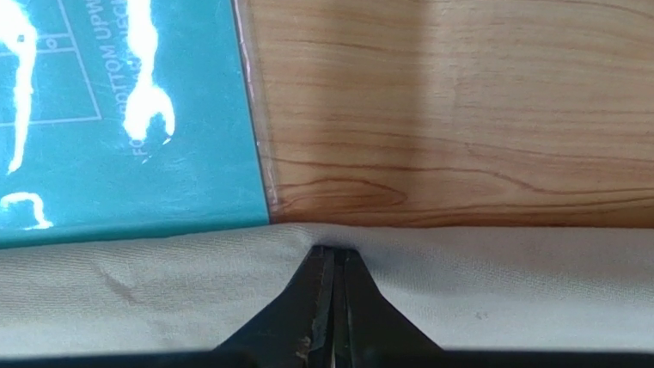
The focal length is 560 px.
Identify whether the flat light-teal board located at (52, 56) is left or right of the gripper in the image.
Left.
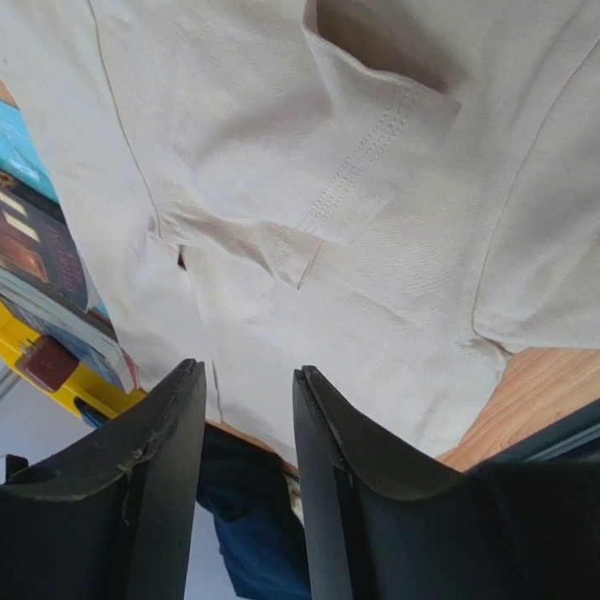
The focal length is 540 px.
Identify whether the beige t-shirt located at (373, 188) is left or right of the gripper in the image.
Right.
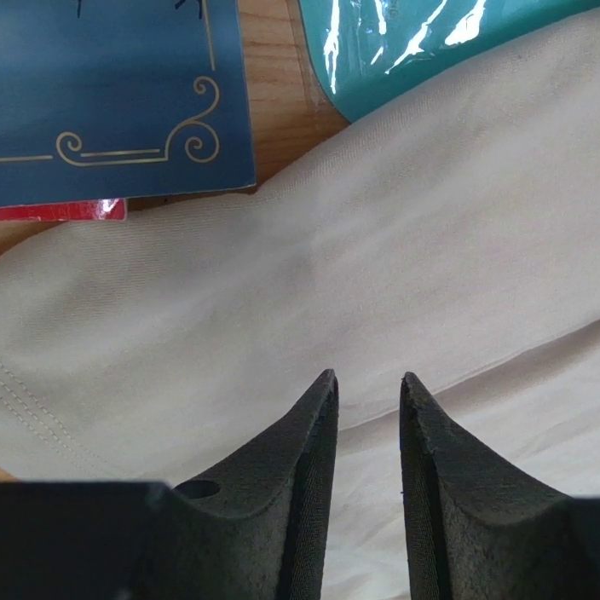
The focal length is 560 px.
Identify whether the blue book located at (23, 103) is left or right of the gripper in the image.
Left.
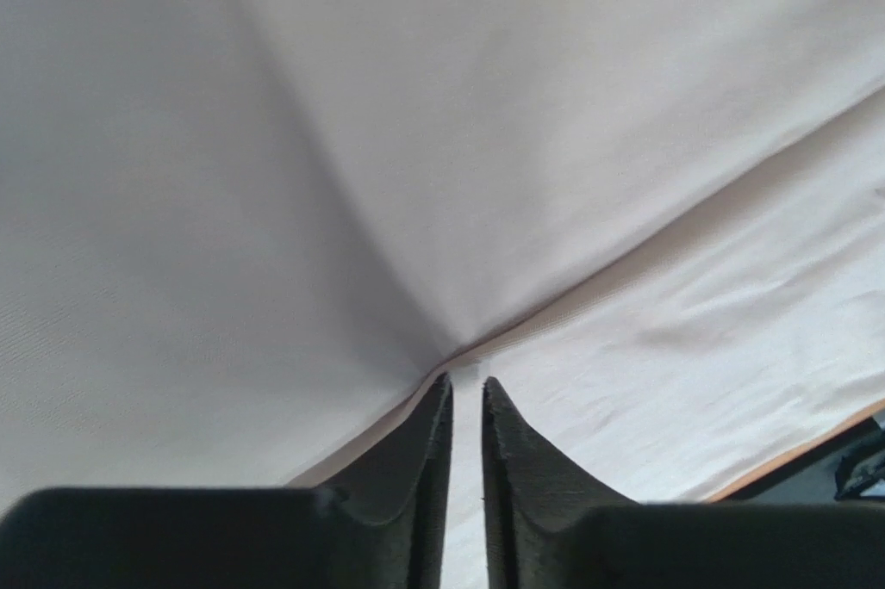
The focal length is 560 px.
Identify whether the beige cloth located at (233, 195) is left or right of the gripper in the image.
Left.
